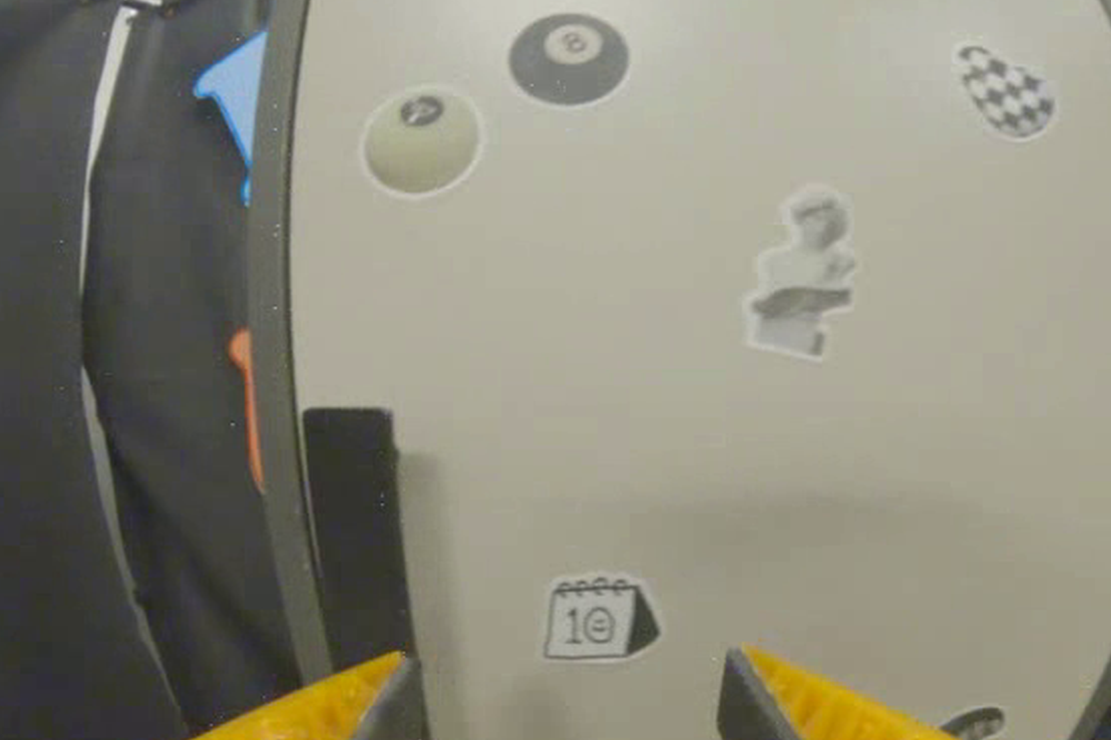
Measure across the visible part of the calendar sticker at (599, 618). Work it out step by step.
Actual size ≈ 4.0 cm
Opposite edges: (548, 618), (654, 618)
Size in pixels = 654 − 548 = 106 px
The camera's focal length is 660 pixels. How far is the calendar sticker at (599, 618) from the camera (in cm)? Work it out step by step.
Distance from the camera = focal length × actual size / size in pixels = 660 × 4.0 / 106 = 24.9 cm
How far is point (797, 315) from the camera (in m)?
0.208
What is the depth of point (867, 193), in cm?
19.6
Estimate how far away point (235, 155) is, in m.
0.947
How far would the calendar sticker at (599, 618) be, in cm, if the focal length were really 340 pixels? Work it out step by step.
Distance from the camera = focal length × actual size / size in pixels = 340 × 4.0 / 106 = 12.8 cm
